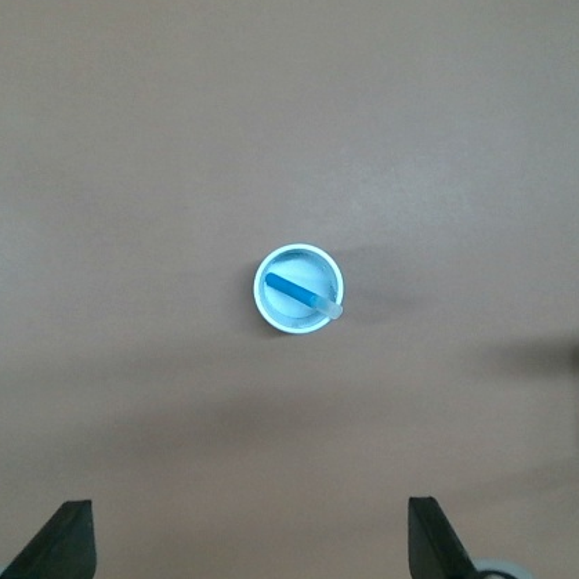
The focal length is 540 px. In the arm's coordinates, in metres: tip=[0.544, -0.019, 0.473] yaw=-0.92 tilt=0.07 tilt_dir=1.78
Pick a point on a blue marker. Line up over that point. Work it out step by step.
Blue marker: pixel (303, 293)
Where the gripper would land: (300, 331)
Offset right in the image ≈ 0.006 m
Offset up in the image ≈ 0.047 m
Image right, in the arm's axes = (cos(yaw), sin(yaw)) = (cos(-0.92), sin(-0.92)) = (0.606, -0.796)
Image up, in the arm's axes = (-sin(yaw), cos(yaw)) = (0.796, 0.606)
Move = offset right × image right + offset up × image up = 0.006 × (0.606, -0.796) + 0.047 × (0.796, 0.606) = (0.041, 0.024) m
Target = tip + move = (0.544, -0.019) + (0.041, 0.024) = (0.585, 0.005) m
Length of the move = √(0.041² + 0.024²) = 0.048 m
Lined up before the move (within 0.02 m)? 0.048 ≥ 0.02, so no
